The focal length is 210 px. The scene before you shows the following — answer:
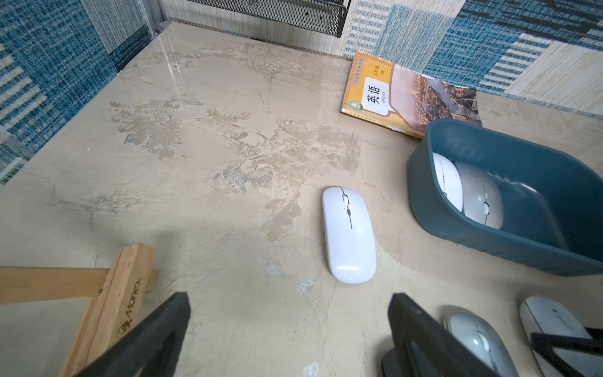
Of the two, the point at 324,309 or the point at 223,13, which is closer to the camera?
the point at 324,309

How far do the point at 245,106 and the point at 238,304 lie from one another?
0.273 m

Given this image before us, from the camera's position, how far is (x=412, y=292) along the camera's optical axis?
236mm

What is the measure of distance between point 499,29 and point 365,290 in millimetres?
555

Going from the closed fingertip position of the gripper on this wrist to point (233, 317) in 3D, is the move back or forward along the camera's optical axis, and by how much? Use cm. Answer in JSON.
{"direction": "forward", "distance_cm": 10.6}

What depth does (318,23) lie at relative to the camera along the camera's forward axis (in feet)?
1.164

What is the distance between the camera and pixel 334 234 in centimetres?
23.2

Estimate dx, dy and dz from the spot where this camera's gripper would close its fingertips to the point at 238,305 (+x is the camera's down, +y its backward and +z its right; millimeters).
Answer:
(62, -112, -52)

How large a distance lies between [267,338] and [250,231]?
100 millimetres

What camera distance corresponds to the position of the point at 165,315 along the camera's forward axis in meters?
0.078

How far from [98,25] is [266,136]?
36.3 centimetres

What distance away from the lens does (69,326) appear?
182 millimetres

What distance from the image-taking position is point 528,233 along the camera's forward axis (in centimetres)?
29.8

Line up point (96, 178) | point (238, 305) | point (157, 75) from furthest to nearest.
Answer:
point (157, 75) > point (96, 178) > point (238, 305)

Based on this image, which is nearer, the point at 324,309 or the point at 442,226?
the point at 324,309

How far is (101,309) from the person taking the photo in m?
0.153

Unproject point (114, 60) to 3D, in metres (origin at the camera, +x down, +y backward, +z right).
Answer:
(-0.226, -0.415, -0.348)

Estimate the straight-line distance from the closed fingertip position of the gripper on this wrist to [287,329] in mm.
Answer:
135

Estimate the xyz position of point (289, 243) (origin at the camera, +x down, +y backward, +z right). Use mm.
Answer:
(66, -245, -2)

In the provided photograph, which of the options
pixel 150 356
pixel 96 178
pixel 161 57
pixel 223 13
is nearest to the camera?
pixel 150 356

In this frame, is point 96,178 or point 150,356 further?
point 96,178

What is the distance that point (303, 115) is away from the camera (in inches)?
14.19

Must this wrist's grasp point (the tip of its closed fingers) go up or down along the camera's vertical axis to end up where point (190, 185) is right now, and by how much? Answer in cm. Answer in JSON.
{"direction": "up", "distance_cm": 4.7}

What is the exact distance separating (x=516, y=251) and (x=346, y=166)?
0.210 m

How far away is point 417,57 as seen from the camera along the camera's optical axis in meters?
0.477

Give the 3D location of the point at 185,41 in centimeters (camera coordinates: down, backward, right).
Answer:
(-26.7, -42.7, -21.4)
